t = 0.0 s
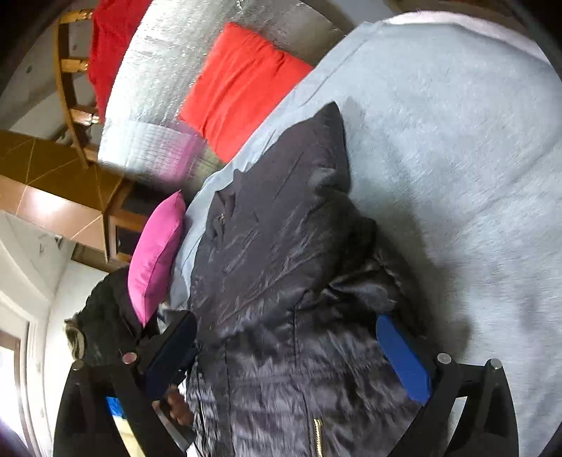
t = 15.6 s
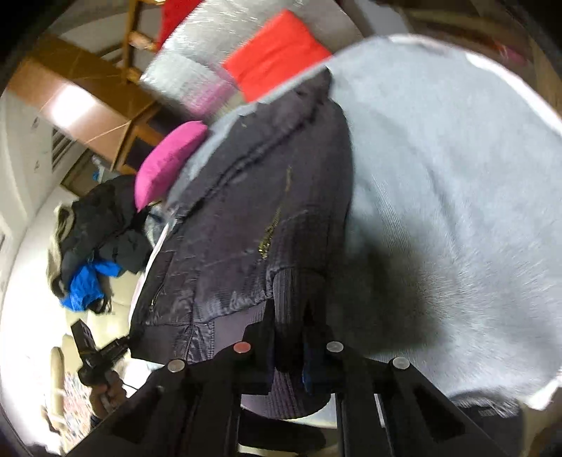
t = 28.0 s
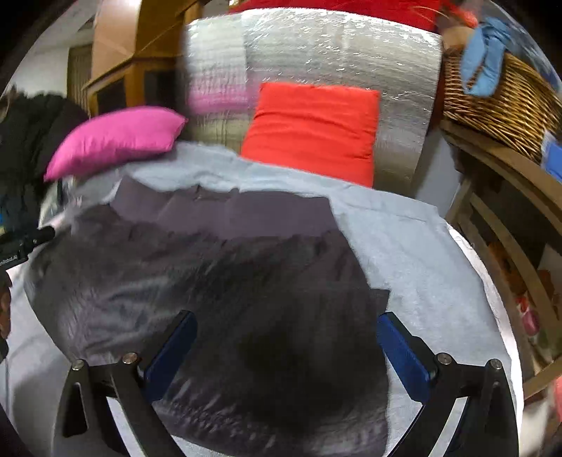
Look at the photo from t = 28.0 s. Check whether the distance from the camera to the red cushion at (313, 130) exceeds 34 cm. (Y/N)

Y

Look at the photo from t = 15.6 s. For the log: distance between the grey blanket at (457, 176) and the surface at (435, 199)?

approx. 3.7 cm

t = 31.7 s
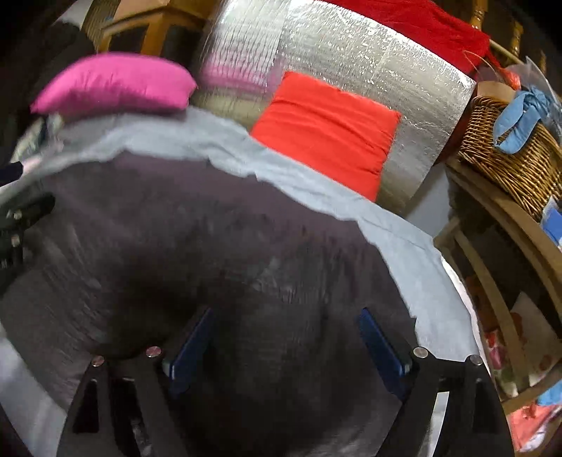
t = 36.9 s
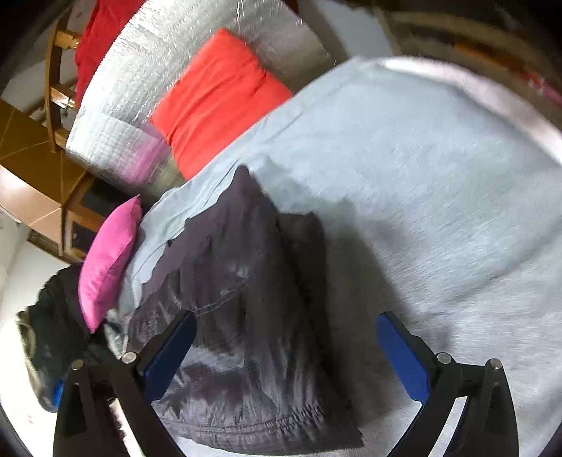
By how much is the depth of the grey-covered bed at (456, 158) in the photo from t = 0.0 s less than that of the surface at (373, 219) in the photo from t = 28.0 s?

29.5 cm

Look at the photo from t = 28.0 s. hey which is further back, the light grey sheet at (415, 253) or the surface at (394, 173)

the surface at (394, 173)

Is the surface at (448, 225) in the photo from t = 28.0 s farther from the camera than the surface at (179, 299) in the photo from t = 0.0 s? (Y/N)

N

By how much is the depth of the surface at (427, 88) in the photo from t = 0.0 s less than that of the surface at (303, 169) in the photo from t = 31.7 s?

34.8 cm

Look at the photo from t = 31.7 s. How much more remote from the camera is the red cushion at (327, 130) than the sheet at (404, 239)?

approx. 11.2 cm

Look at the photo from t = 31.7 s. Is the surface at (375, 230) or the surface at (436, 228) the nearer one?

the surface at (375, 230)

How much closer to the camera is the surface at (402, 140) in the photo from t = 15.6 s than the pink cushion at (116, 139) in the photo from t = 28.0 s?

14.0 cm

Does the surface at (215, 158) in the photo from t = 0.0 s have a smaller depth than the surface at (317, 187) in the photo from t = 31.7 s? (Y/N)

N

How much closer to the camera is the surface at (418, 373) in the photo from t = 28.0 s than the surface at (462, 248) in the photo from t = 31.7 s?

56.5 cm

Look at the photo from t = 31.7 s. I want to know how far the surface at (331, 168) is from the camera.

approx. 51.7 cm

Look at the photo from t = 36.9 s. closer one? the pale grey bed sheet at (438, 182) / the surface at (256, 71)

the pale grey bed sheet at (438, 182)

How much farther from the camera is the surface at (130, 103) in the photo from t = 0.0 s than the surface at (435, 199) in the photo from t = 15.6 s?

36.4 cm

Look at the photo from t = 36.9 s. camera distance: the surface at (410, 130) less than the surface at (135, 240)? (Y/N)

Y

